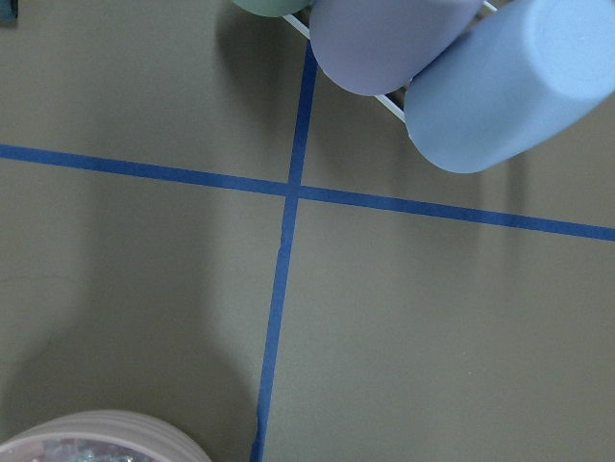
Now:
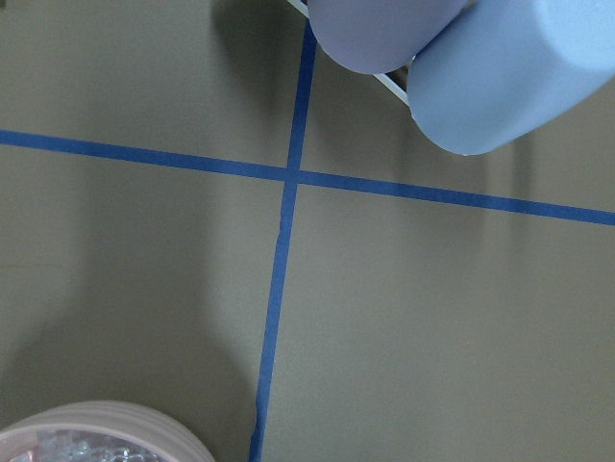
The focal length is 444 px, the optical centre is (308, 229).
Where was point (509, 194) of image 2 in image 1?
[504, 210]
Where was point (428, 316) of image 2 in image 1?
[425, 327]
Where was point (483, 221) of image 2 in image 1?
[479, 235]
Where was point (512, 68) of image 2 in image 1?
[503, 96]
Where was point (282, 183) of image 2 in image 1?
[283, 198]
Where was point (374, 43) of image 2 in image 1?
[372, 68]
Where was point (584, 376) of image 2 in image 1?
[578, 387]
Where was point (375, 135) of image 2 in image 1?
[373, 151]
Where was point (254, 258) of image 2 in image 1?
[255, 270]
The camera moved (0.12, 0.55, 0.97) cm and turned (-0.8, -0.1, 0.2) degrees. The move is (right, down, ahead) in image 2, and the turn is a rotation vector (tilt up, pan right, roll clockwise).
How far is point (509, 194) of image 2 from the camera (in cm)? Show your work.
In image 1: (504, 210)
Lens distortion: small
With the camera's turn undone = (504, 210) rotated by (0.8, 0.1, -0.2) degrees = (505, 203)
Disparity in y = 203 - 194 = 9 px, too small to triangulate
Depth by eye ≈ 34.4 cm
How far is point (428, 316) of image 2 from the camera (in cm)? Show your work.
In image 1: (425, 327)
Lens distortion: small
With the camera's turn undone = (425, 327) rotated by (0.8, 0.1, -0.2) degrees = (426, 320)
Disparity in y = 320 - 316 = 4 px, too small to triangulate
Depth by eye ≈ 35.1 cm
